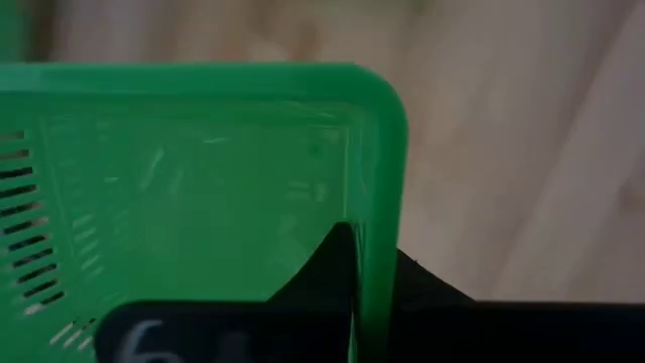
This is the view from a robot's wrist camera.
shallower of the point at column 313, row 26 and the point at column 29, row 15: the point at column 313, row 26
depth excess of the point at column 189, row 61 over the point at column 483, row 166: 6 cm
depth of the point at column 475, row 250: 27 cm
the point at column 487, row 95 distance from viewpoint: 25 cm
